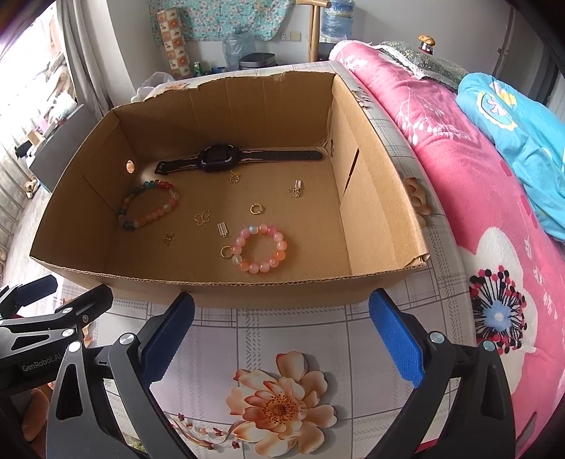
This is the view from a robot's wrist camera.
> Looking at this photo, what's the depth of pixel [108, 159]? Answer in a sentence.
Pixel [108, 159] sits 0.208 m from the camera.
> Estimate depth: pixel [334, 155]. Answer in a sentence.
Pixel [334, 155] has a depth from the camera of 0.252 m.
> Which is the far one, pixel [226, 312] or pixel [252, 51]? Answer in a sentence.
For pixel [226, 312] versus pixel [252, 51], the deeper object is pixel [252, 51].
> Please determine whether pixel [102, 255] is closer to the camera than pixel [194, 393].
No
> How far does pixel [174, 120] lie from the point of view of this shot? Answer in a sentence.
Along the camera's viewing axis, pixel [174, 120] is 0.232 m out.
